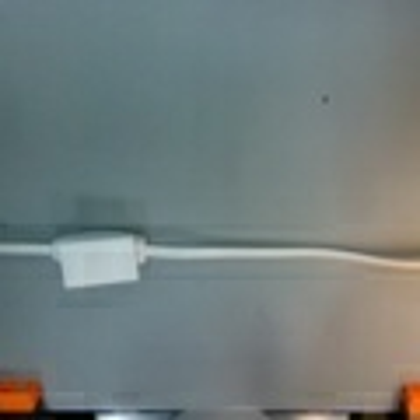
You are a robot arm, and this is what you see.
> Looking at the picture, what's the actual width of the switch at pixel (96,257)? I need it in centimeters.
3.4
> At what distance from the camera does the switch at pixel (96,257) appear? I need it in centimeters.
31.9
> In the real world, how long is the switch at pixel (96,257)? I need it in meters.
0.050
